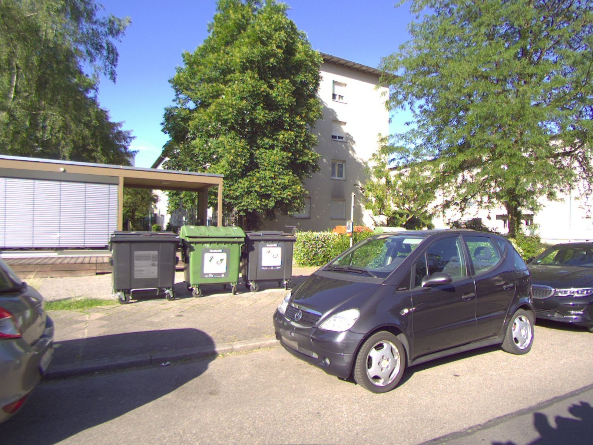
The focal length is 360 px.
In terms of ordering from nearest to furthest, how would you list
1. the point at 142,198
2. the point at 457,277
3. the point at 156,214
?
the point at 457,277 → the point at 142,198 → the point at 156,214

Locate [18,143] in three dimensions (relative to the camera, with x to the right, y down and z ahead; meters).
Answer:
(-11.71, -3.20, 15.69)

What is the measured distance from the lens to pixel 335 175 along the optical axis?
27.1 metres

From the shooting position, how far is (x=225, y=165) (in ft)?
57.4

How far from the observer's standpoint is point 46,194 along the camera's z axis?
417 inches

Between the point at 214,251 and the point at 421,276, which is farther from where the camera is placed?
the point at 214,251

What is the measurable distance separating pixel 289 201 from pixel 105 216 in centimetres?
949

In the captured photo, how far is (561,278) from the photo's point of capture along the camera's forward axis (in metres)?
5.77

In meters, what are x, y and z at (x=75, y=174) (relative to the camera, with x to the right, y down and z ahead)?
(-6.49, -1.35, 10.90)

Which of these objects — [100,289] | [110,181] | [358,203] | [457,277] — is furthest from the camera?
[358,203]

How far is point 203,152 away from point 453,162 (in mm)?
11946

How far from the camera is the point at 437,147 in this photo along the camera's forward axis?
1788cm

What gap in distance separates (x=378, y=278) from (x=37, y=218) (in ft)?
35.1

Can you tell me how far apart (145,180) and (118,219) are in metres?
3.37

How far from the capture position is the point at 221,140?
17.8m

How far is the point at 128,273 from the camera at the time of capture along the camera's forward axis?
6819 mm

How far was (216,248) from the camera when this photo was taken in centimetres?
769

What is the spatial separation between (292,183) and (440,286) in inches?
561

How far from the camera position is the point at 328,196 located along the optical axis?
2642cm

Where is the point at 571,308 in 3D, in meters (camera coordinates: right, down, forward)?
(4.34, 1.31, 5.66)

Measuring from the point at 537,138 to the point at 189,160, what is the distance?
50.9 ft

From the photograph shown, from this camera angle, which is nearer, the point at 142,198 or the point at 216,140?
the point at 216,140

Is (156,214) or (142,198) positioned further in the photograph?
(156,214)
